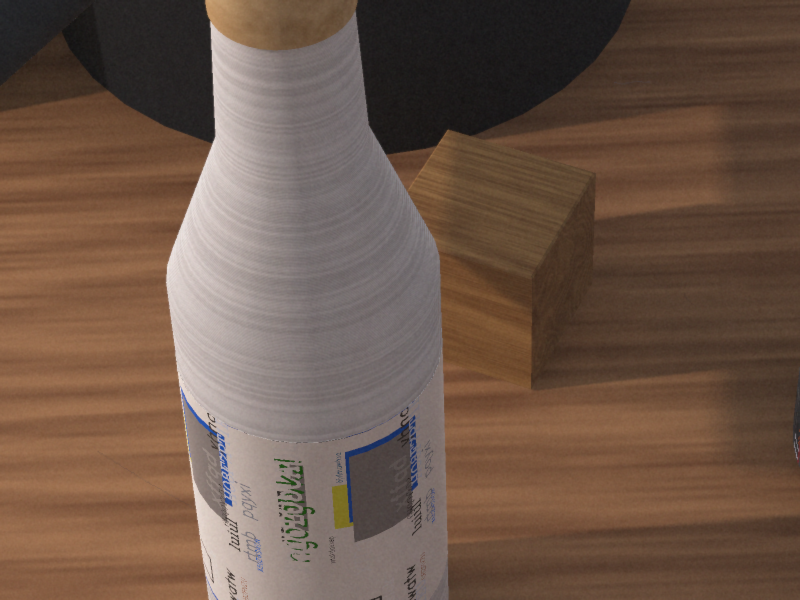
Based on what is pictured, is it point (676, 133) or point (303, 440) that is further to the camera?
point (676, 133)

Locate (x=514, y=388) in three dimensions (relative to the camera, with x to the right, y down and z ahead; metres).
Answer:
(0.032, 0.025, 0.730)

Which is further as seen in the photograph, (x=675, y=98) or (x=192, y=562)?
(x=675, y=98)

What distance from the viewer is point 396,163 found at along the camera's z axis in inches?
31.28

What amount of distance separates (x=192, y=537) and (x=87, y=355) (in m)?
0.075

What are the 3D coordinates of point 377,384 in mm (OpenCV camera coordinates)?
(-5, 18, 560)

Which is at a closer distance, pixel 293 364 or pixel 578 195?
pixel 293 364

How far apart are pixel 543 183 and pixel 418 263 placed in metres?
0.169

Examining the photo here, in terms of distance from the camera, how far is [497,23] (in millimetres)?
774

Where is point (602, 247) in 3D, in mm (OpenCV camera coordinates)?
(60, -15, 767)

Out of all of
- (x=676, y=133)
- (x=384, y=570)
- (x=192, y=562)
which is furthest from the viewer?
(x=676, y=133)

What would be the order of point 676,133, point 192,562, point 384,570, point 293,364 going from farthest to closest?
point 676,133
point 192,562
point 384,570
point 293,364

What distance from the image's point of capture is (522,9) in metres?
0.776

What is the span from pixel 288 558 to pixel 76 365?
0.536ft

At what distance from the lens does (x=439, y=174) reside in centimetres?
72.5

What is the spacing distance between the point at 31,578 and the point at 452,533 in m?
0.112

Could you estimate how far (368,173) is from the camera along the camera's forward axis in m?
0.540

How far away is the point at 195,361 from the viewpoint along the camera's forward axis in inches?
22.22

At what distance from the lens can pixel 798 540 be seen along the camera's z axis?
690 mm

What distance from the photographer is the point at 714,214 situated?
77.5 cm

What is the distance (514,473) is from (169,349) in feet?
0.355

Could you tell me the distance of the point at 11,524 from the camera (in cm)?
70.1

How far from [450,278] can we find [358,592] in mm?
129
